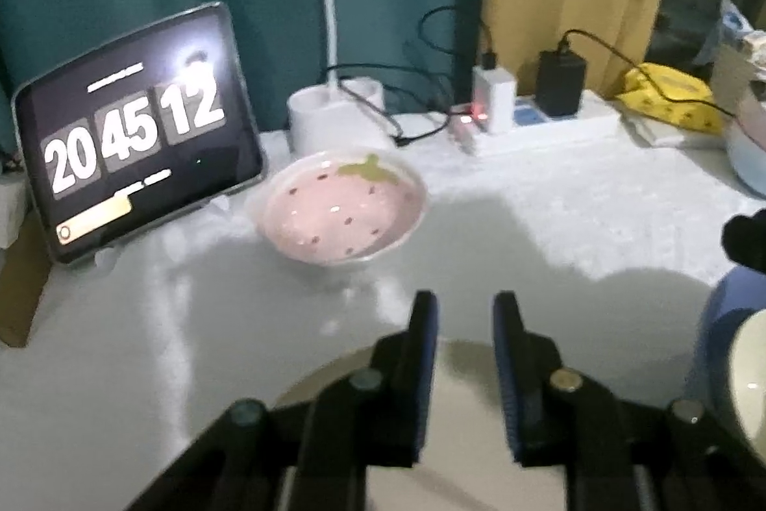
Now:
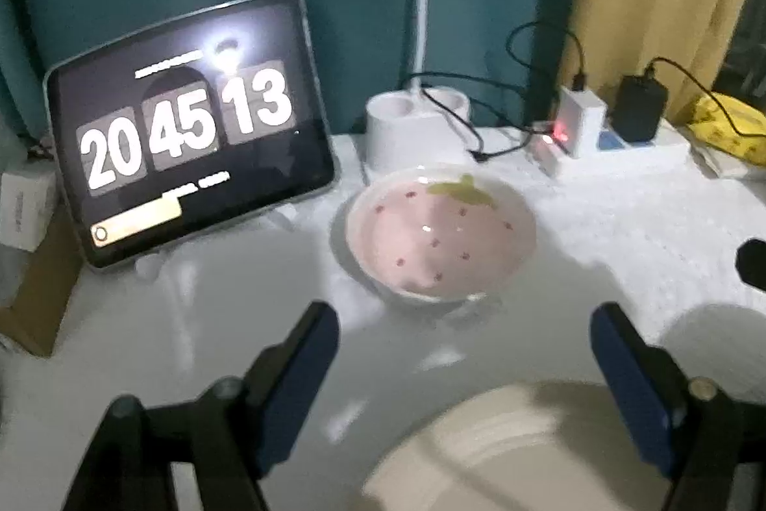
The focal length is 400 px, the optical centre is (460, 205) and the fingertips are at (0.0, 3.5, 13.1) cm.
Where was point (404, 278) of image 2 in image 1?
[318, 254]
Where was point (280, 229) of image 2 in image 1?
[215, 218]
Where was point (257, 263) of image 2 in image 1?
[195, 250]
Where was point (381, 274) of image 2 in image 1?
[296, 252]
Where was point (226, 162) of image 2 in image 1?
[167, 161]
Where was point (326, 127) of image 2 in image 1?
[253, 123]
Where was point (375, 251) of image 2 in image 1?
[290, 231]
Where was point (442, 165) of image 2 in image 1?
[353, 148]
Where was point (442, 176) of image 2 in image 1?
[350, 158]
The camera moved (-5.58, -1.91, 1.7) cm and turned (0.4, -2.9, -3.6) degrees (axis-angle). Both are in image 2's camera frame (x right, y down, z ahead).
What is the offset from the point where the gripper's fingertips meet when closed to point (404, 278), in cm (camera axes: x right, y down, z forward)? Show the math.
Match in image 1: (318, 254)
Lens distortion: too large to triangulate
Estimated depth ≈ 27.9 cm
Right of the camera = (x − centre x) × depth ÷ focal length = (404 − 460) × 27.9 ÷ 400 = -3.9 cm
Down from the camera = (y − centre y) × depth ÷ focal length = (278 − 205) × 27.9 ÷ 400 = 5.1 cm
From the fingertips = (right, down, depth) − fingertips = (-3.9, 5.1, 27.9) − (0.0, 3.5, 13.1) = (-3.9, 1.6, 14.8) cm
Between the fingers? no
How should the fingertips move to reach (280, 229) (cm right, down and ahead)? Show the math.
Match in image 1: (215, 218)
Lens distortion: too large to triangulate
Estimated depth ≈ 30.6 cm
Right of the camera ≈ -14.9 cm
Down from the camera ≈ 2.0 cm
From the fingertips = (right, down, depth) − fingertips = (-14.9, 2.0, 30.6) − (0.0, 3.5, 13.1) = (-14.9, -1.5, 17.5) cm
Between the fingers? no
